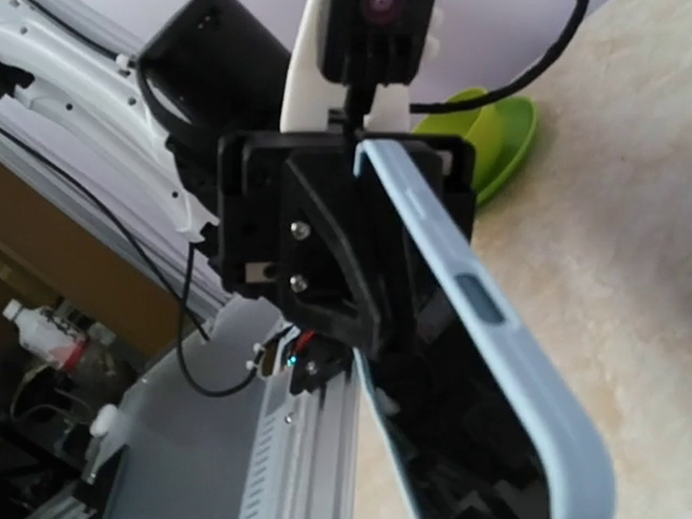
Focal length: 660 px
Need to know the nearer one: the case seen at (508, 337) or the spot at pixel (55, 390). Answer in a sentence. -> Of the case seen at (508, 337) and the spot at pixel (55, 390), the shallower in depth is the case seen at (508, 337).
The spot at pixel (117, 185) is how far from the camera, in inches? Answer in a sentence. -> From the viewpoint of this photo, the spot at pixel (117, 185) is 32.2 in away.
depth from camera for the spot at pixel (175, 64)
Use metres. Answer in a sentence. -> From the lens, the spot at pixel (175, 64) is about 0.283 m away.
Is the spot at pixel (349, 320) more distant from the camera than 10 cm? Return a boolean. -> true
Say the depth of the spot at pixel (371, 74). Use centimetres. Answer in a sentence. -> Along the camera's viewing axis, the spot at pixel (371, 74) is 21.7 cm out.
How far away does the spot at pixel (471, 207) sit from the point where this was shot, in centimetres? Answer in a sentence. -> The camera is separated from the spot at pixel (471, 207) by 26.3 cm.
